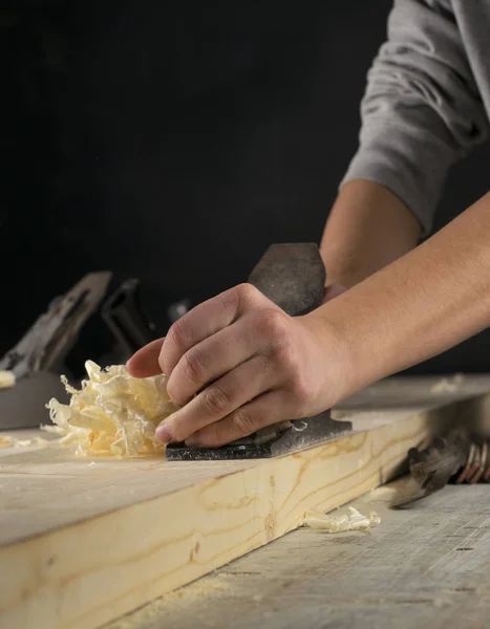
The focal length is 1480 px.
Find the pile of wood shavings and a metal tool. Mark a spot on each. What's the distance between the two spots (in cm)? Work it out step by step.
Pile of wood shavings: at (112, 413), depth ≈ 95.2 cm
Metal tool: at (294, 298), depth ≈ 100.0 cm
Difference across the image ≈ 14.0 cm
Depth difference = 100.0 - 95.2 = 4.8 cm
Straight-line distance = √(difference across the image² + depth difference²) = √(14.0² + 4.8²) = 14.8 cm
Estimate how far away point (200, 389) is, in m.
0.90
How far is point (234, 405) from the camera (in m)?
0.89
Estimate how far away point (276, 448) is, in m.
0.91
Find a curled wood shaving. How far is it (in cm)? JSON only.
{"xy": [341, 521], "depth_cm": 90.8}
